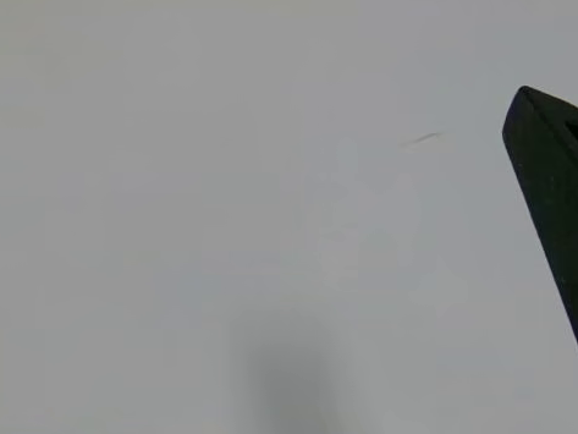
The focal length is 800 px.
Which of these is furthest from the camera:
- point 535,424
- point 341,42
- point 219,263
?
point 341,42

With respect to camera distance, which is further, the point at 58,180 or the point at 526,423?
the point at 58,180

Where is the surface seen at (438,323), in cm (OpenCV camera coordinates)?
(3.8, 2.8, 22.9)

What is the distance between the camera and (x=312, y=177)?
0.856ft

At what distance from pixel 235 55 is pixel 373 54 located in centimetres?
5.3

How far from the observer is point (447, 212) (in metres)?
0.258

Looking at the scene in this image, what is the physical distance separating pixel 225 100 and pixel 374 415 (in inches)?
4.94

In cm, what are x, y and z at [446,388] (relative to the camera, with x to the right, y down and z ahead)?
(3.8, 4.2, 21.5)

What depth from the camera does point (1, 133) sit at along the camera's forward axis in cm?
25.7

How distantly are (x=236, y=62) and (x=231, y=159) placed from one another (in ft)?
0.179

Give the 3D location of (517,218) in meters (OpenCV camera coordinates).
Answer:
(0.067, 0.000, 0.261)

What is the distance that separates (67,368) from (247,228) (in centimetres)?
7.0

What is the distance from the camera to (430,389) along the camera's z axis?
21.3 cm

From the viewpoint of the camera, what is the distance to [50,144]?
256 millimetres

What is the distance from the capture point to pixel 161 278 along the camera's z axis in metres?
0.225

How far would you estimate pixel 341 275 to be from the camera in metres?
0.235

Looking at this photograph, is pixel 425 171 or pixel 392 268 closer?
pixel 392 268

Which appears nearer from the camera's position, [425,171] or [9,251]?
[9,251]

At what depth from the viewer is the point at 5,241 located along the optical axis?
0.225 metres

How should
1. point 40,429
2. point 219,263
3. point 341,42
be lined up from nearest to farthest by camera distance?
1. point 40,429
2. point 219,263
3. point 341,42

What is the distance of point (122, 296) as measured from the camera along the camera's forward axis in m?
0.218

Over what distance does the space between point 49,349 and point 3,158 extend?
3.03 inches

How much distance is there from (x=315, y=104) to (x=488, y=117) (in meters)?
0.059
